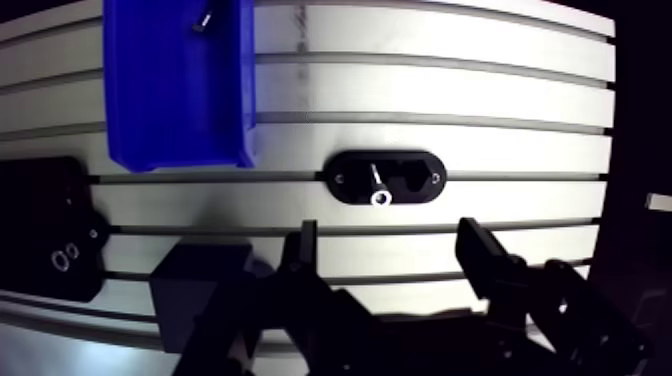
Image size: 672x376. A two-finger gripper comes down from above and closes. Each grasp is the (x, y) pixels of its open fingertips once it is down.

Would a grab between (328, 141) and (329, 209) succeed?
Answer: No

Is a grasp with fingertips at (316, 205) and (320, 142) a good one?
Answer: No

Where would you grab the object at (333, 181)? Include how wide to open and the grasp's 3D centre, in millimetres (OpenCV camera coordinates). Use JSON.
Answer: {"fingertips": [[384, 219], [391, 148]], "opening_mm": 59, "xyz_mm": [53, -6, 304]}

